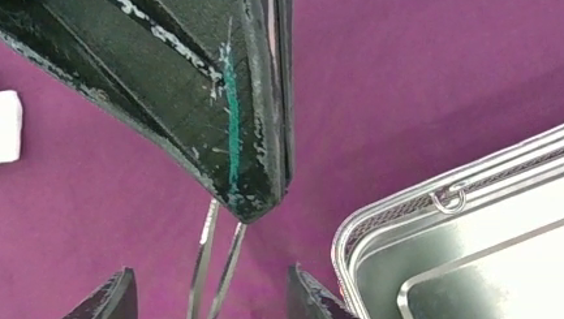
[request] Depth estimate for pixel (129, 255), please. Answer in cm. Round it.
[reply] Roughly 36 cm.
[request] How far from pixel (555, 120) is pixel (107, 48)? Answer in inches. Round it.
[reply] Roughly 14 in.
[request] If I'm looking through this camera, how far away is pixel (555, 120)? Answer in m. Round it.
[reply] 0.40 m or so.
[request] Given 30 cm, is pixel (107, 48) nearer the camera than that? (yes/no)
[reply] Yes.
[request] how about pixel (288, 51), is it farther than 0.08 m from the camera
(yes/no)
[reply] Yes.
